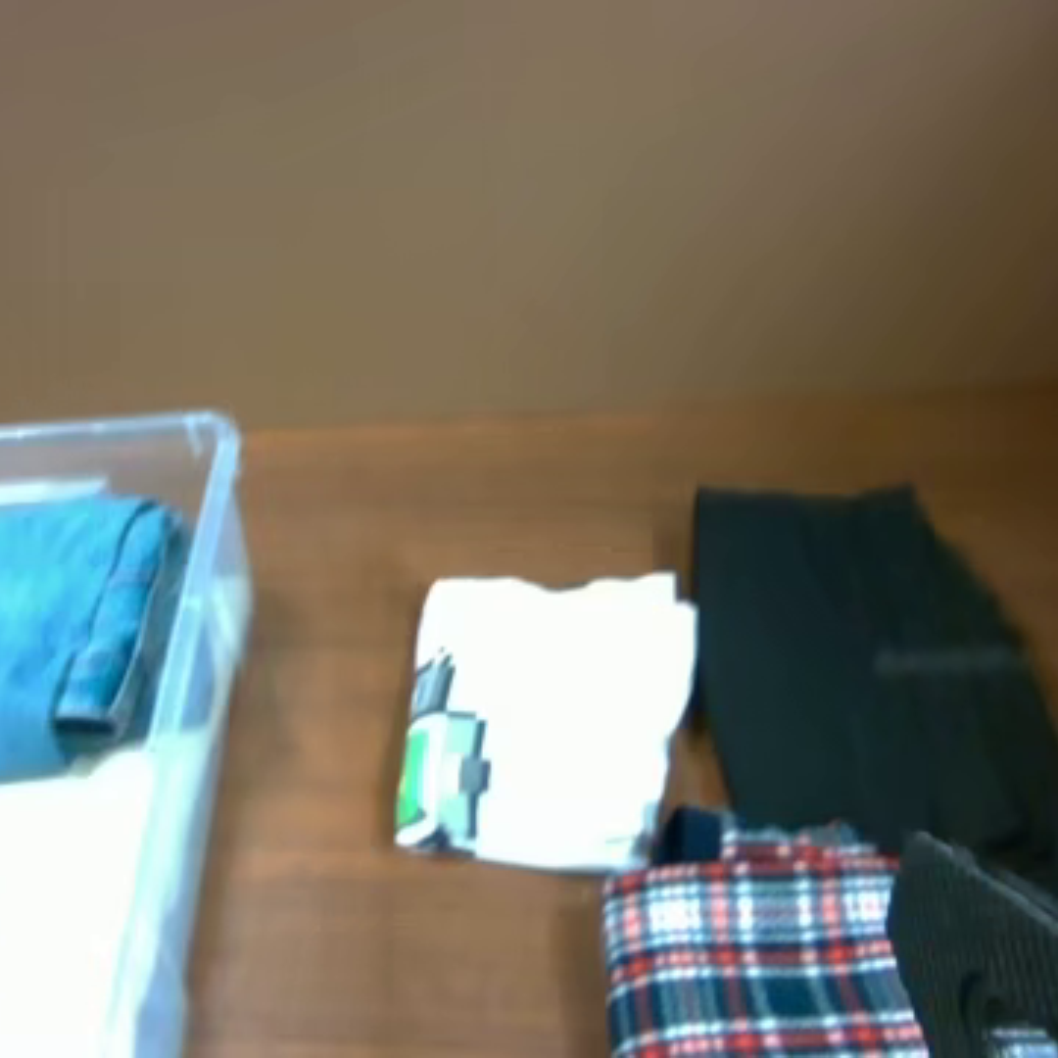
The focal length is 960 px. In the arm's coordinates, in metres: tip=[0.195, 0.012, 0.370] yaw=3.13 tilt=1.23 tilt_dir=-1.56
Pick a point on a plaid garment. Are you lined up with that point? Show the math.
Plaid garment: pixel (747, 936)
Going straight down, the gripper lands: below the image
Gap right in the image ≈ 0.105 m
Gap up in the image ≈ 0.130 m
Image right, in the arm's axes = (cos(yaw), sin(yaw)) = (cos(3.13), sin(3.13)) = (-1.000, 0.012)
Image up, in the arm's axes = (-sin(yaw), cos(yaw)) = (-0.012, -1.000)
Move = gap right × image right + gap up × image up = 0.105 × (-1.000, 0.012) + 0.130 × (-0.012, -1.000) = (-0.107, -0.129) m
New position = tip + move = (0.195, 0.012) + (-0.107, -0.129) = (0.088, -0.117) m
Distance to move = √((-0.107)² + (-0.129)²) = 0.168 m
Lined up (within 0.02 m)? 0.168 ≥ 0.02, so no
